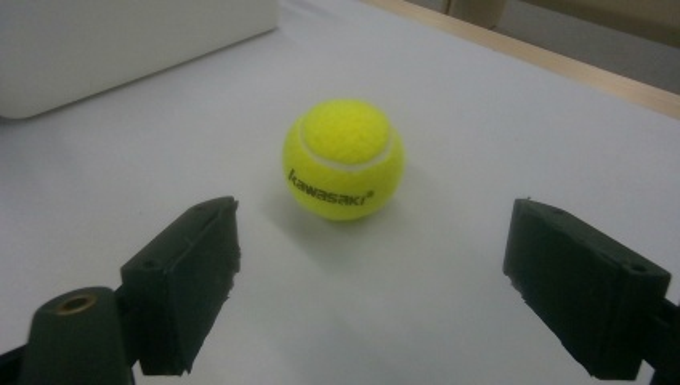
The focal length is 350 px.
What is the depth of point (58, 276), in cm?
18.1
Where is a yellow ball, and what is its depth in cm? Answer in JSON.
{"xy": [344, 148], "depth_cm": 16.4}
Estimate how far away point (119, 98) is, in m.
0.287
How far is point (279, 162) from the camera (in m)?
0.241
